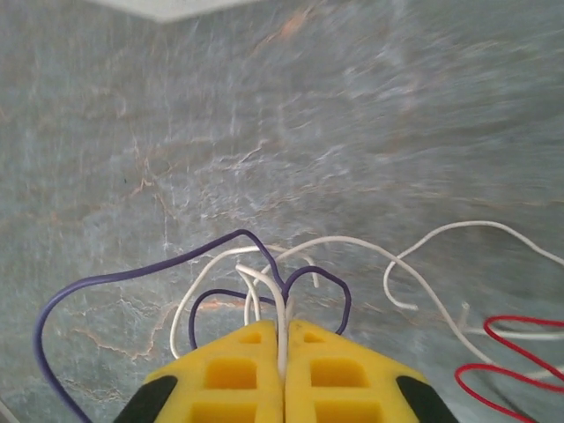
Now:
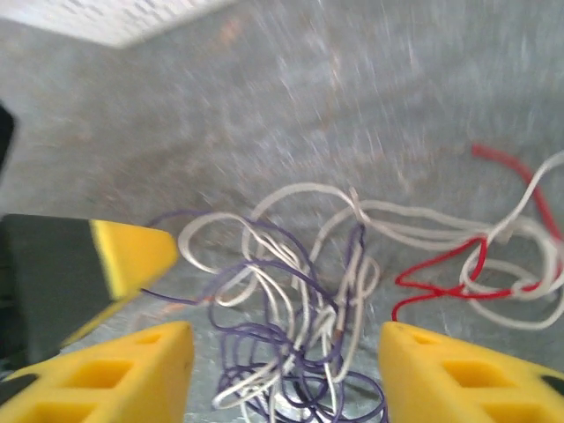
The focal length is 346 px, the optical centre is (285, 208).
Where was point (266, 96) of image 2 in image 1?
[328, 106]
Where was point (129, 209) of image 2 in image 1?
[166, 198]
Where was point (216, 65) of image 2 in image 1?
[274, 61]
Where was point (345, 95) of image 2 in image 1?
[418, 122]
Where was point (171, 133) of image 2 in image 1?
[218, 127]
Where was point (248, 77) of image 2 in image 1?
[310, 81]
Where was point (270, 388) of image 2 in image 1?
hidden
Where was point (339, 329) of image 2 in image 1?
hidden
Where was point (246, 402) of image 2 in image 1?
hidden
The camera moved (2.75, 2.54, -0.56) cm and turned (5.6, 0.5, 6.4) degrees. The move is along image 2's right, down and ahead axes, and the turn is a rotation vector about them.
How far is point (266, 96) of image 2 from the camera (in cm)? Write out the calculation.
Match in image 1: (328, 106)
Lens distortion: small
With the camera's turn undone = (328, 106) rotated by (-5.6, -0.5, -6.4) degrees = (314, 138)
Disparity in x = 314 - 266 = 48 px
Pixels from centre = 314 - 285 = 29 px
Depth = (focal length · move right - pixels from centre · move ahead) / disparity = (346 · 2.75 - 29 · (-0.56)) / 48 = (951.5 - (-16.24)) / 48 = 967.74 / 48 = 20.2 cm
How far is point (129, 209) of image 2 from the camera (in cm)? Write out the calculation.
Match in image 1: (166, 198)
Lens distortion: small
With the camera's turn undone = (166, 198) rotated by (-5.6, -0.5, -6.4) degrees = (164, 245)
Disparity in y = 245 - 209 = 36 px
Pixels from centre = 245 - 208 = 37 px
Depth = (focal length · move down - pixels from centre · move ahead) / disparity = (346 · 2.54 - 37 · (-0.56)) / 36 = (878.84 - (-20.72)) / 36 = 899.56 / 36 = 25.0 cm
